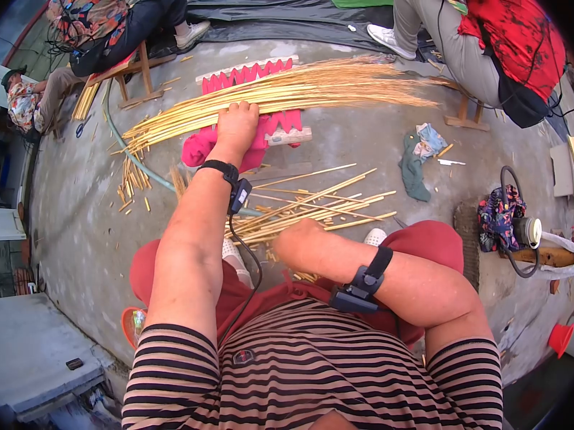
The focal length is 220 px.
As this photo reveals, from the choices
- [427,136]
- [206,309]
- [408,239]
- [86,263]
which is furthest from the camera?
[86,263]

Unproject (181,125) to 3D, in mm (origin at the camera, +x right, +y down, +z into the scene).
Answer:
(-271, -234, 494)

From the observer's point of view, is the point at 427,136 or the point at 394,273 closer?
the point at 394,273

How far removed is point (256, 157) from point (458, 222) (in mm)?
715

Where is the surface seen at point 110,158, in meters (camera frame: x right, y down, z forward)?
(-0.917, -0.298, 0.855)

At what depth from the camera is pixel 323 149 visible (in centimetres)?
72.6

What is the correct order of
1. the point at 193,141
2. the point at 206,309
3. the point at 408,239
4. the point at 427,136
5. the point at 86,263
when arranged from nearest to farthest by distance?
the point at 206,309, the point at 408,239, the point at 193,141, the point at 427,136, the point at 86,263

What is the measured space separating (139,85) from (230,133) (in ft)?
3.527

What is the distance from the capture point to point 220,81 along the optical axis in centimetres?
48.6

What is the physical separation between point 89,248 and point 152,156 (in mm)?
683

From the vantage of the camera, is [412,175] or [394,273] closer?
[394,273]

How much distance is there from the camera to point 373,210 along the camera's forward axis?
702 mm

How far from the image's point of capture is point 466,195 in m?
0.682

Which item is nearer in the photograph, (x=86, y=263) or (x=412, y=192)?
(x=412, y=192)

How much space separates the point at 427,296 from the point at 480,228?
0.477 m

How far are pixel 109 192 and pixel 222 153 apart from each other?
0.909m

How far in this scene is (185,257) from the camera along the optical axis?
24.0 cm

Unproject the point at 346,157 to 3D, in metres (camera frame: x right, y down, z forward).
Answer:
(0.205, -0.198, 0.721)

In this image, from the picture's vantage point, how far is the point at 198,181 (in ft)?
1.028

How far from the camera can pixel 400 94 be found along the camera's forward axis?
389 millimetres

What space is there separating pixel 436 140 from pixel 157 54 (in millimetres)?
1477

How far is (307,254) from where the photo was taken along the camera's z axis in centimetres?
29.0

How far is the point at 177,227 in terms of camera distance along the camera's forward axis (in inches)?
10.19
